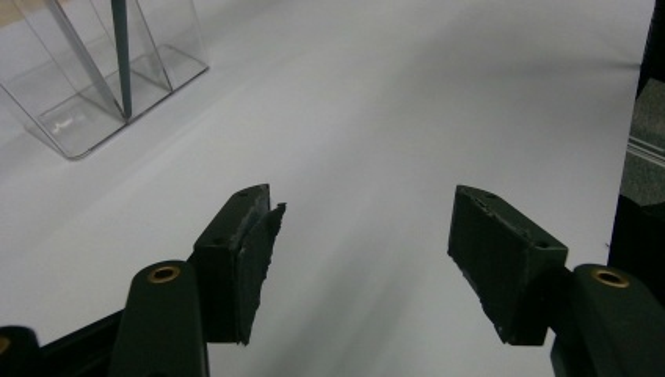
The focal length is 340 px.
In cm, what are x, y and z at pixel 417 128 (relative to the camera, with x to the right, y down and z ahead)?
(6.5, -4.6, 25.8)

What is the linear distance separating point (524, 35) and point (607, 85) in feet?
0.30

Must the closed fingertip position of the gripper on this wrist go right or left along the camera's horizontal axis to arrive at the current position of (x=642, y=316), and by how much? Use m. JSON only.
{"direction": "right", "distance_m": 0.041}

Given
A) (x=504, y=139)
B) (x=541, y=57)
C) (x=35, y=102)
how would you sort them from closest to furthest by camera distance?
(x=35, y=102) < (x=504, y=139) < (x=541, y=57)

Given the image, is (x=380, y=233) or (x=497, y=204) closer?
(x=497, y=204)

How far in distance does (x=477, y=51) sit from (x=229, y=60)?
0.23 metres

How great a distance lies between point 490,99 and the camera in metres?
0.28

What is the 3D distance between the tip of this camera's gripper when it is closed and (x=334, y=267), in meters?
0.09

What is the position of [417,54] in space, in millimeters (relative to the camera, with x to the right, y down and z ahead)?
(78, -123, 312)

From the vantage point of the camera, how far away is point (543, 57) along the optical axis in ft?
1.06

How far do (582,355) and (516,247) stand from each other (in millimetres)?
22

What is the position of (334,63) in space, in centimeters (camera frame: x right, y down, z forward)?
(0.2, -10.9, 29.6)

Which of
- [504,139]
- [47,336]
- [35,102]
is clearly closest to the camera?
[47,336]

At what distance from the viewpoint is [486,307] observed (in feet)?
0.27

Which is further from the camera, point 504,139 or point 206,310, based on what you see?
point 504,139

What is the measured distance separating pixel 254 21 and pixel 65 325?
11.24 inches

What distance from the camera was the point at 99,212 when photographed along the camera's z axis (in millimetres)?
201

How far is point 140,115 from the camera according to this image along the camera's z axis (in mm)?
247

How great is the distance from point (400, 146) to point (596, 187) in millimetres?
139

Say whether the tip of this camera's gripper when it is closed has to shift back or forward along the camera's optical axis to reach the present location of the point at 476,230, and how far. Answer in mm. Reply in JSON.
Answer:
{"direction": "back", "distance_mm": 24}

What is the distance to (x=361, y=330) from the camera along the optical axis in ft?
0.57

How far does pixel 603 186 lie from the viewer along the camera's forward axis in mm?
238

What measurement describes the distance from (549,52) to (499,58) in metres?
0.06

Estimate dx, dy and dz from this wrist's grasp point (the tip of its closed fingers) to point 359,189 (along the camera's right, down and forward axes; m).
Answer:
(0.008, -0.007, 0.109)

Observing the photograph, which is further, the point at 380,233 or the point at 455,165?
the point at 455,165

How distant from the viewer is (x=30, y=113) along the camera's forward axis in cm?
18.6

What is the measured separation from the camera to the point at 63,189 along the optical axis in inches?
8.23
